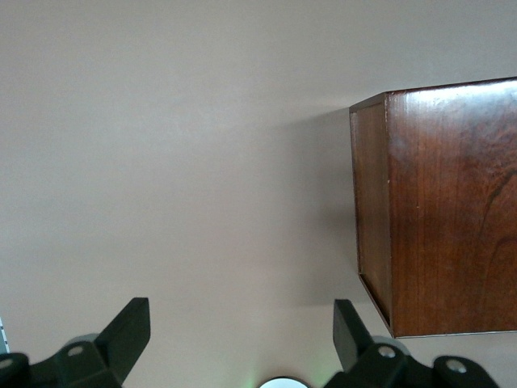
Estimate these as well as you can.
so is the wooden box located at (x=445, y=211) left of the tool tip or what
no

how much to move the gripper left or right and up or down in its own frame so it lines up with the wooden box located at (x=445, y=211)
right by 254 mm, up by 22 mm

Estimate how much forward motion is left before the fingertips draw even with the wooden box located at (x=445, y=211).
around 250 mm

